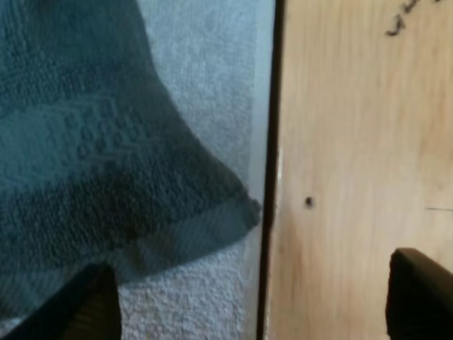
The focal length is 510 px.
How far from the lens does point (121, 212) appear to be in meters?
0.182

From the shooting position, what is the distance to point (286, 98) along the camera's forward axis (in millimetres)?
200

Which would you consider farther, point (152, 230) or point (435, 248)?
point (435, 248)

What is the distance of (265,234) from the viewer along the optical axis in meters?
0.197

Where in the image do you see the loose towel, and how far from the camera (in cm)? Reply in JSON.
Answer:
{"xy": [58, 124], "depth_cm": 17.8}

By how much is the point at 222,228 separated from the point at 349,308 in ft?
0.201

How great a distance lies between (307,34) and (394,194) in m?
0.074

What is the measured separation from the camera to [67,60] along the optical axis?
7.10 inches

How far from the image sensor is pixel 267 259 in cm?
19.6

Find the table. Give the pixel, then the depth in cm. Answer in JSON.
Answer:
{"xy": [358, 124], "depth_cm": 20.5}

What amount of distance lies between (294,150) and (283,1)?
0.193 ft

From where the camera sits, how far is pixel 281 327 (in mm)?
196

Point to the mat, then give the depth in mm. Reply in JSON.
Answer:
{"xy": [208, 42], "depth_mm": 195}

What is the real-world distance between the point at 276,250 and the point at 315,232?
0.017 metres

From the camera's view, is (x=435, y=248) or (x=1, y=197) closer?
(x=1, y=197)

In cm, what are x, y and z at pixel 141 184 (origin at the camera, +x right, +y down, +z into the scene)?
(-3.1, 0.5, 18.3)

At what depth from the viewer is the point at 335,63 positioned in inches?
8.03

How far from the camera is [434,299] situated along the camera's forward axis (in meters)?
0.082

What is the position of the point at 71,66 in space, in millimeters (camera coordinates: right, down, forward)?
(-55, -36, 180)
